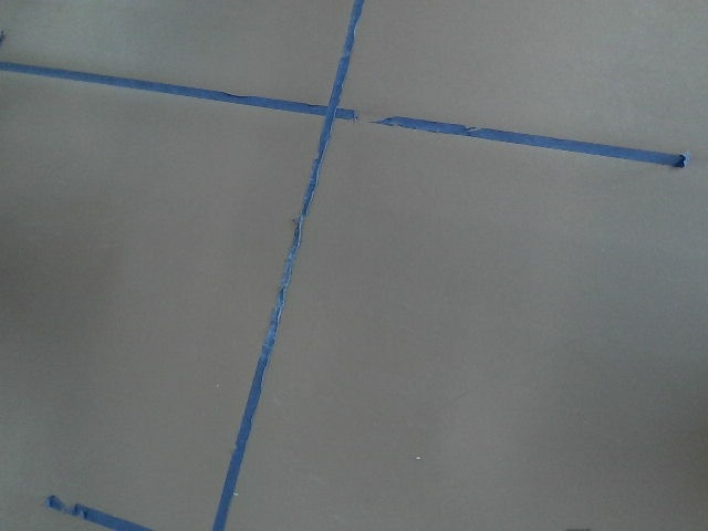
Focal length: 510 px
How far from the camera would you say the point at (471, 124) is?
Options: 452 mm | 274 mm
452 mm
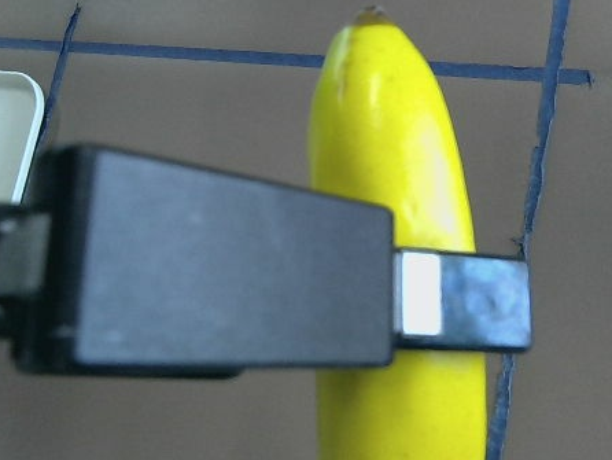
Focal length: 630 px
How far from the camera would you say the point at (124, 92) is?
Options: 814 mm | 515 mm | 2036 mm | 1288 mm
515 mm
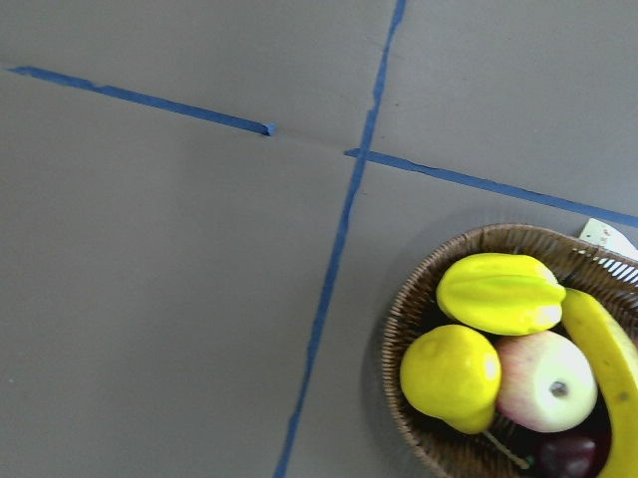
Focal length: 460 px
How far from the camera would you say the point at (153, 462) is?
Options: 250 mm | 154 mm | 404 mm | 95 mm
404 mm
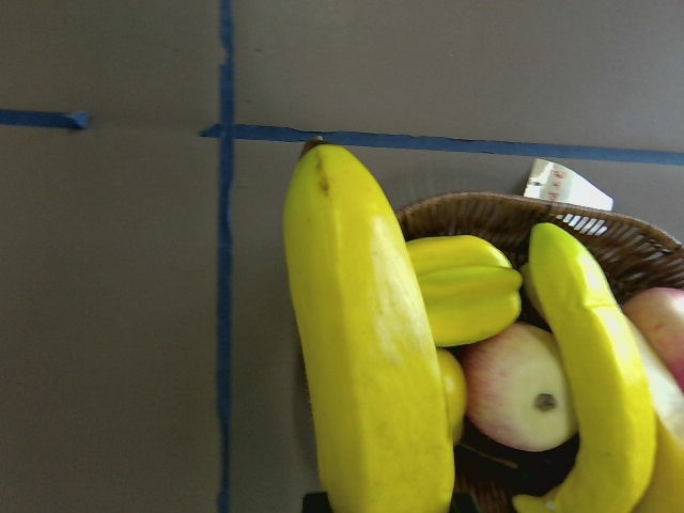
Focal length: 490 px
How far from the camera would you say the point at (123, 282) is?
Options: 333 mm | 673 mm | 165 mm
333 mm
